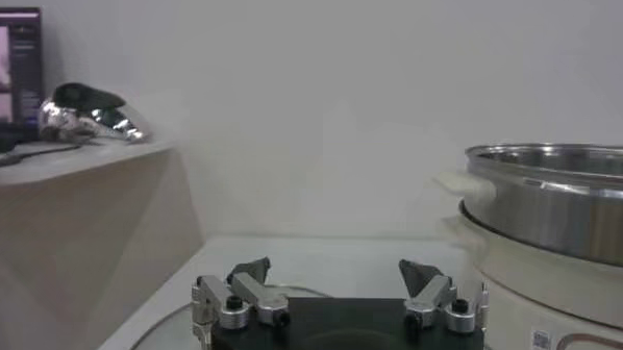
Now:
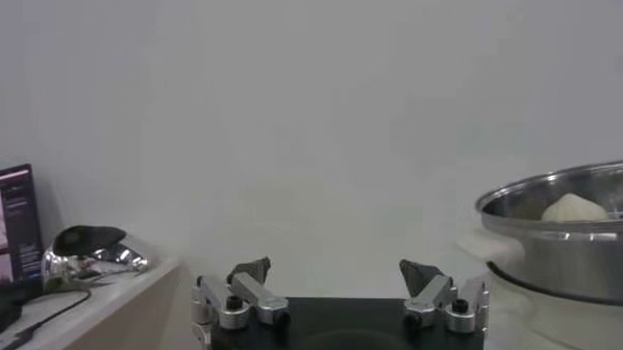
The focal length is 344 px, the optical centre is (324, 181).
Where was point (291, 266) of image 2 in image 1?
[277, 176]
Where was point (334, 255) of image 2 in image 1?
[321, 177]
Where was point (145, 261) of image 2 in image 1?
[139, 134]
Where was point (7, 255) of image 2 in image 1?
[8, 96]
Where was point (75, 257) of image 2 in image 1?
[72, 112]
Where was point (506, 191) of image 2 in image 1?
[501, 149]
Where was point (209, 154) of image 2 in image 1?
[223, 46]
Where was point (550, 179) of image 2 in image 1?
[546, 150]
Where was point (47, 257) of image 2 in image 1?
[45, 107]
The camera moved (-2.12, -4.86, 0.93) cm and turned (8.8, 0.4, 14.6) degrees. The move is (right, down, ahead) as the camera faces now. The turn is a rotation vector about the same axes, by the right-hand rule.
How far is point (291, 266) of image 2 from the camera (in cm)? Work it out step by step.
Match in image 1: (277, 176)
Lens distortion: small
Without the rotation = (277, 176) rotated by (-8.8, -0.4, -14.6) degrees = (281, 241)
Disparity in y = 241 - 266 = -25 px
Pixels from centre = 241 - 181 = 60 px
Depth = (focal length · move down - pixels from centre · move ahead) / disparity = (344 · (-4.86) - 60 · 0.93) / (-25) = (-1671.84 - 55.8) / (-25) = -1727.64 / (-25) = 69.1 cm
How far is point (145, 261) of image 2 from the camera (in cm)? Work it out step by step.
Match in image 1: (139, 134)
Lens distortion: small
Without the rotation = (139, 134) rotated by (-8.8, -0.4, -14.6) degrees = (136, 235)
Disparity in y = 235 - 261 = -26 px
Pixels from centre = 235 - 181 = 54 px
Depth = (focal length · move down - pixels from centre · move ahead) / disparity = (344 · (-4.86) - 54 · 0.93) / (-26) = (-1671.84 - 50.22) / (-26) = -1722.06 / (-26) = 66.2 cm
